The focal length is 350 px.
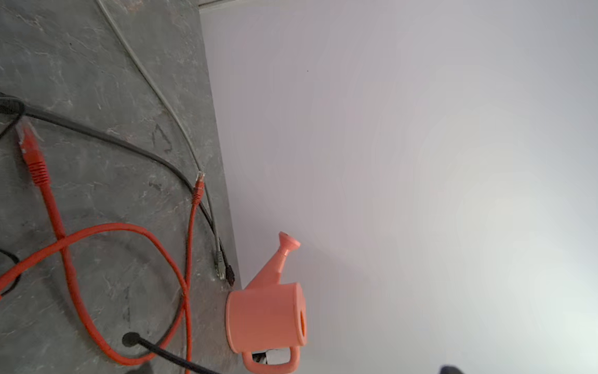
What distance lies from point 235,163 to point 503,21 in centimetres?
58.3

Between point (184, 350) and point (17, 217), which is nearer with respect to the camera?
point (17, 217)

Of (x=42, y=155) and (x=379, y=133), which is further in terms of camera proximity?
(x=379, y=133)

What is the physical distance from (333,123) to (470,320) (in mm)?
458

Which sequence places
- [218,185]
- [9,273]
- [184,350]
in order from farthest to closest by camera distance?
[218,185] > [184,350] > [9,273]

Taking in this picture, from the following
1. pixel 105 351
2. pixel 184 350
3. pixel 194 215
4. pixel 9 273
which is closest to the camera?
pixel 9 273

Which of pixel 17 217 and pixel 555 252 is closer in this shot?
pixel 17 217

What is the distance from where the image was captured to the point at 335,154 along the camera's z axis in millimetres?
723

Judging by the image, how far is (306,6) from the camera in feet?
2.372

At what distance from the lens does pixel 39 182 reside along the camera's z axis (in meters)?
0.232

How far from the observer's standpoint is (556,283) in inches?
27.35

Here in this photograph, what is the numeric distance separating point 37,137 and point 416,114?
64.1cm

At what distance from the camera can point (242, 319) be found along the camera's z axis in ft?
1.820

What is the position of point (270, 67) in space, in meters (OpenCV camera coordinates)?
(-0.059, -0.232, 0.726)

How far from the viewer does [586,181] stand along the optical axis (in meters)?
0.686

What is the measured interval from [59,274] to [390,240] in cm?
59.2

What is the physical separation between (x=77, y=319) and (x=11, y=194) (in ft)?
0.324

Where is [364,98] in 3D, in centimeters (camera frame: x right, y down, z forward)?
(13.3, -16.7, 71.9)

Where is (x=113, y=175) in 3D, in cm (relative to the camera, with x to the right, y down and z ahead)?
(-17.8, -1.0, 33.0)

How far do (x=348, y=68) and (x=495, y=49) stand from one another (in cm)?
28.1

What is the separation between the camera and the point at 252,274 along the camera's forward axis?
711 millimetres

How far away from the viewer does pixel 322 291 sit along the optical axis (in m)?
0.723

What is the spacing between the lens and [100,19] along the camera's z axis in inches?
13.68
